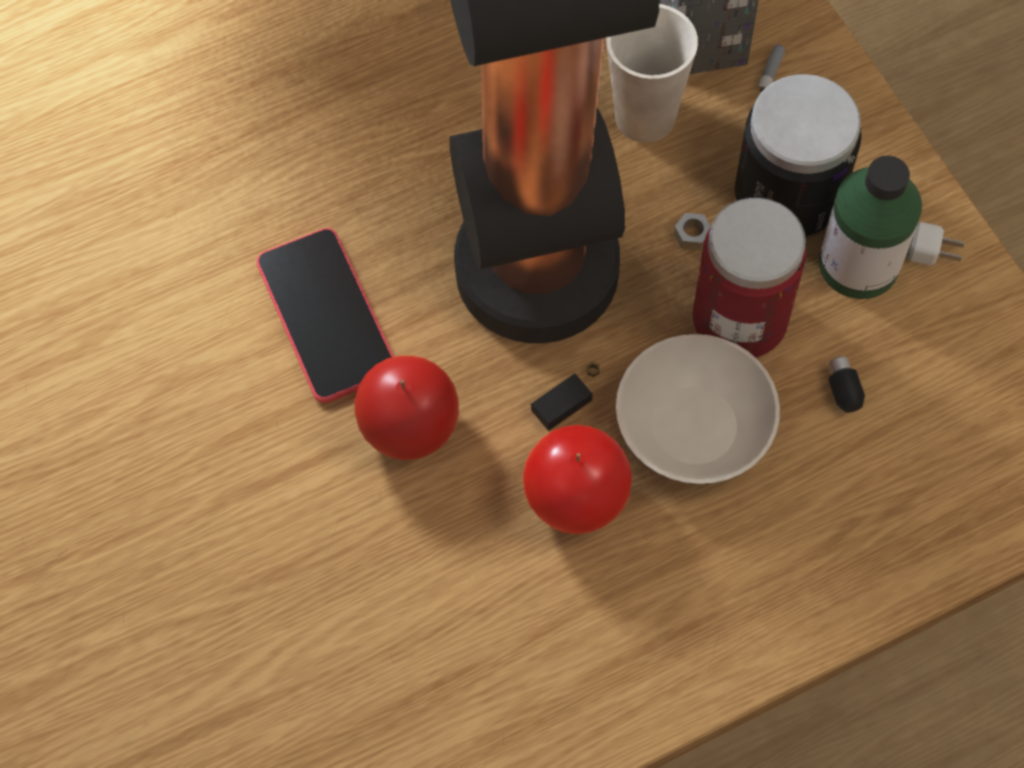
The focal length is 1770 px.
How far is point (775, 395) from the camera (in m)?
1.31
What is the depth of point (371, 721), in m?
1.25
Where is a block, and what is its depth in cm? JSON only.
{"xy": [561, 402], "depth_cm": 133.5}
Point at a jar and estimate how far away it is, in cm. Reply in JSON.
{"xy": [750, 274], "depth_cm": 124.8}
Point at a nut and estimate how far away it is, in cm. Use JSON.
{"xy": [691, 222], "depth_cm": 140.6}
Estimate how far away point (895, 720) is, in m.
2.10
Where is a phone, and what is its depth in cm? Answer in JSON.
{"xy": [324, 313], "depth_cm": 137.7}
